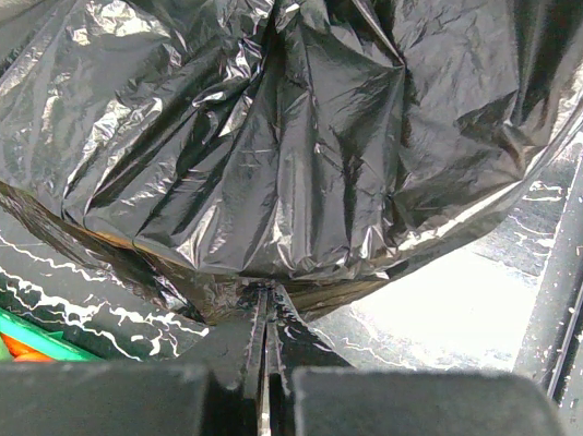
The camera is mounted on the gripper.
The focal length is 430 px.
Of the spot at 46,264 and the spot at 278,265, the one sitting further away is the spot at 46,264.
Between the spot at 527,164 and the spot at 485,253, the one lying at greater depth is the spot at 485,253.
The estimated depth of the spot at 32,34 from the camera is 124 mm.
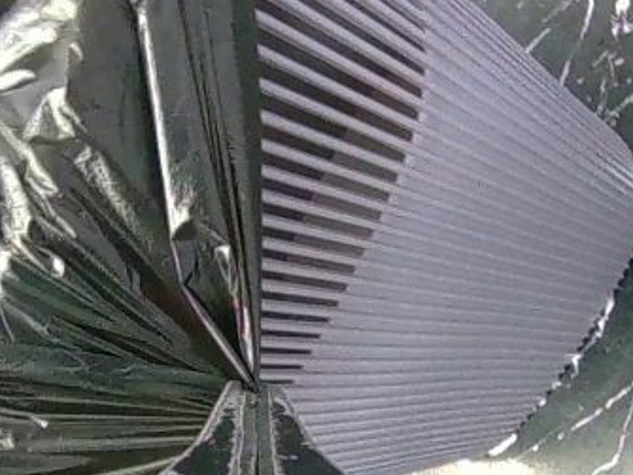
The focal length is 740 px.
Of the spot at 547,267 and the spot at 133,347, the one sitting further away is the spot at 547,267.
The estimated depth of the spot at 106,33 from the camera is 147 mm.
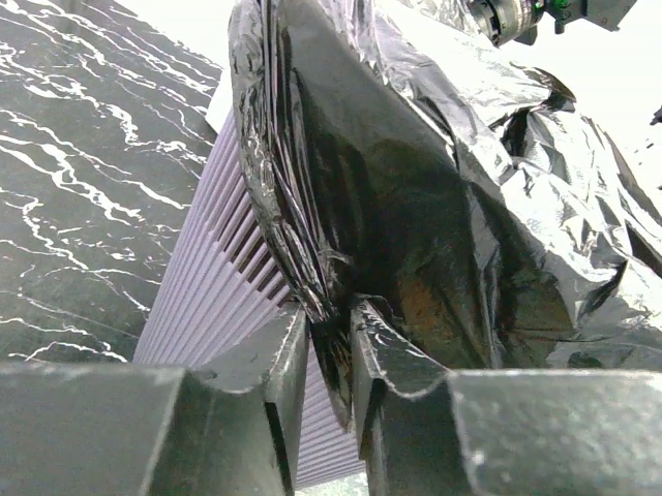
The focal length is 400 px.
Of the spot at 130,80 and the spot at 86,268, the one sitting further away is the spot at 130,80.
The estimated depth of the spot at 4,291 from the camera is 297 mm.
